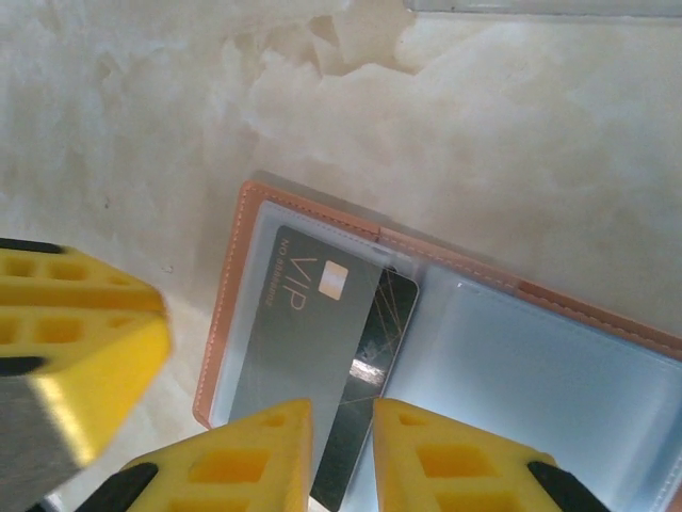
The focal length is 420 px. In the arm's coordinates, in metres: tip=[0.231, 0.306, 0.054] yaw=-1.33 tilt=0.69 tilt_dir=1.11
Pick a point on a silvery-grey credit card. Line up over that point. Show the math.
Silvery-grey credit card: pixel (318, 287)
Where the gripper would land: (407, 377)
Offset right in the image ≈ -0.033 m
Offset up in the image ≈ 0.026 m
Image right, in the arm's axes = (cos(yaw), sin(yaw)) = (cos(-1.33), sin(-1.33)) = (0.238, -0.971)
Image up, in the arm's axes = (-sin(yaw), cos(yaw)) = (0.971, 0.238)
Move = offset right * image right + offset up * image up = -0.033 * (0.238, -0.971) + 0.026 * (0.971, 0.238) = (0.017, 0.038) m
Target = tip + move = (0.231, 0.306) + (0.017, 0.038) = (0.248, 0.344) m
Distance to move = sqrt(0.017^2 + 0.038^2) = 0.042 m
Already lined up (within 0.02 m)? 0.042 >= 0.02, so no
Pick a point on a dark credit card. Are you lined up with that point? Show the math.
Dark credit card: pixel (396, 292)
Where the gripper would land: (407, 377)
Offset right in the image ≈ -0.003 m
Offset up in the image ≈ 0.024 m
Image right, in the arm's axes = (cos(yaw), sin(yaw)) = (cos(-1.33), sin(-1.33)) = (0.238, -0.971)
Image up, in the arm's axes = (-sin(yaw), cos(yaw)) = (0.971, 0.238)
Move = offset right * image right + offset up * image up = -0.003 * (0.238, -0.971) + 0.024 * (0.971, 0.238) = (0.023, 0.009) m
Target = tip + move = (0.231, 0.306) + (0.023, 0.009) = (0.254, 0.315) m
Distance to move = sqrt(0.023^2 + 0.009^2) = 0.025 m
Lined up (within 0.02 m)? 0.025 >= 0.02, so no
